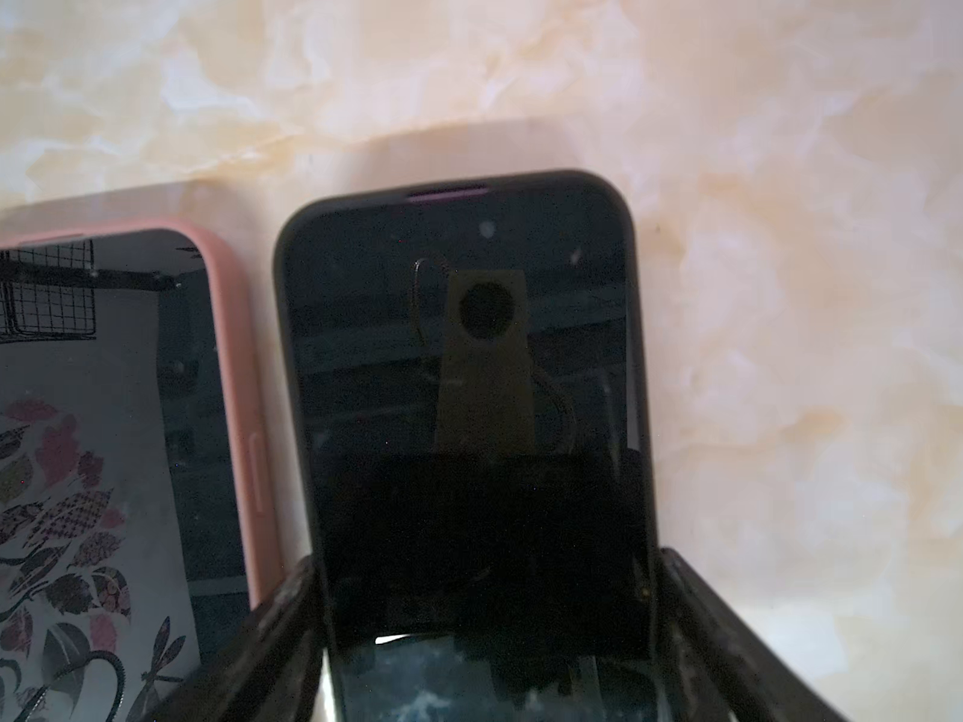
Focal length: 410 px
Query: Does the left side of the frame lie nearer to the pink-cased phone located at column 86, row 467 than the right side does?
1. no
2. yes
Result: 2. yes
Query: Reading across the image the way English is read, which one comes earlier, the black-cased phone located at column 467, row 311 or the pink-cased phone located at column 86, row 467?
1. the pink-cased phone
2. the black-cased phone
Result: 1. the pink-cased phone
